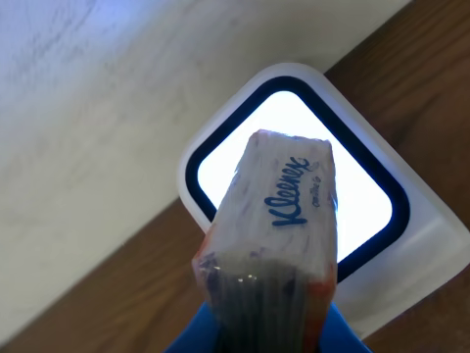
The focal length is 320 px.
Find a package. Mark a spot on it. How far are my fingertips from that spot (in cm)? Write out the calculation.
Where the fingertips would meet: at (256, 289), depth ≈ 9.5 cm
Package: at (264, 259), depth ≈ 5.8 cm
Ahead = object depth - fingertip depth = 5.8 - 9.5 = -3.7 cm
Right of the fingertips ≈ 0.2 cm
Down from the fingertips ≈ -1.9 cm
Straight-line distance = sqrt(ahead^2 + right^2 + down^2) = sqrt((-3.7)^2 + 0.2^2 + (-1.9)^2) = 4.2 cm
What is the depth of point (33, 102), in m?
0.157
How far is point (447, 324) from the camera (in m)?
0.159
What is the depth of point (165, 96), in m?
0.190
